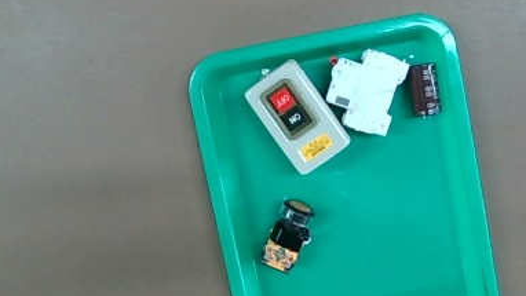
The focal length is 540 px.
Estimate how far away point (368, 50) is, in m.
0.511
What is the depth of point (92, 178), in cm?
55.2
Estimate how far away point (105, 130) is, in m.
0.547
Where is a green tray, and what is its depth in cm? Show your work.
Position in the image: (398, 251)
Edges: (216, 220), (477, 169)
Apparent size = √((477 - 216)² + (220 - 169)²) = 266 px
Actual size ≈ 26.4 cm
Distance from the camera = focal length · actual size / apparent size = 540 · 26.4 / 266 = 53.6 cm
